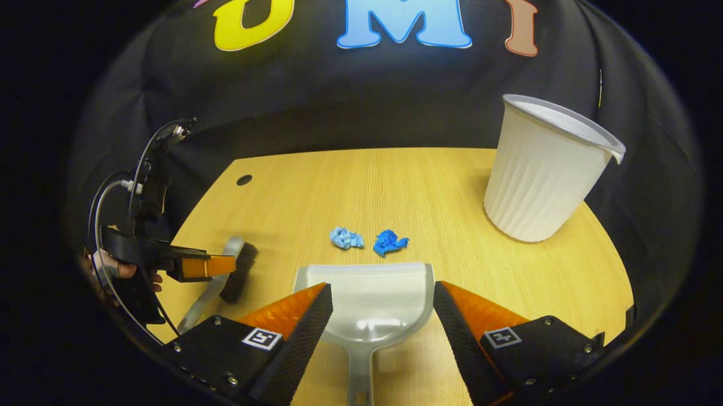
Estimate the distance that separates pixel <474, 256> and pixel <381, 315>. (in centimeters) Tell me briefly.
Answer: distance from pixel <474, 256> to pixel <381, 315> is roughly 17.2 centimetres
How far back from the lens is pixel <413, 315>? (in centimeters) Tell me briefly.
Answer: Judging by eye, pixel <413, 315> is 22.7 centimetres from the camera.
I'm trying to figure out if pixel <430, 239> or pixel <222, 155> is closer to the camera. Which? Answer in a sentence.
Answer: Of the two, pixel <430, 239> and pixel <222, 155>, the one nearest the camera is pixel <430, 239>.
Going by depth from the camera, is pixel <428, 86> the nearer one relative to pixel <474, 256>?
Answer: no
